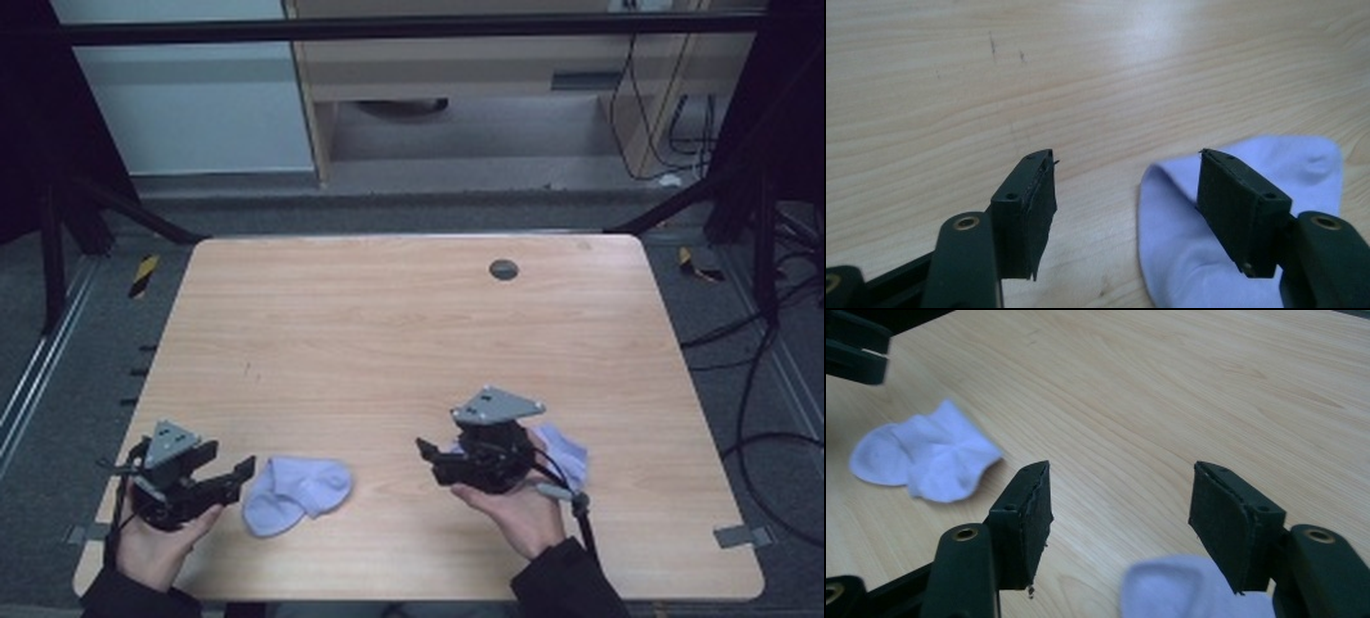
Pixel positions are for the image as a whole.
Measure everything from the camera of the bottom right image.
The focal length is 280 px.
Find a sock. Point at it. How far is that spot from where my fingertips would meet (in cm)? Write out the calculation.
Where the fingertips would meet: pixel (1119, 480), depth ≈ 11.2 cm
Sock: pixel (927, 455), depth ≈ 23.0 cm
Forward = object depth - fingertip depth = 23.0 - 11.2 = 11.8 cm
Right of the fingertips ≈ -14.9 cm
Down from the fingertips ≈ -1.3 cm
Total distance = √(forward² + right² + down²) = √(11.8² + (-14.9)² + (-1.3)²) = 19.1 cm
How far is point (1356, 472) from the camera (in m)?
0.211
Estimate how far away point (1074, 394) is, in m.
0.284
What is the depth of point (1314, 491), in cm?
20.3
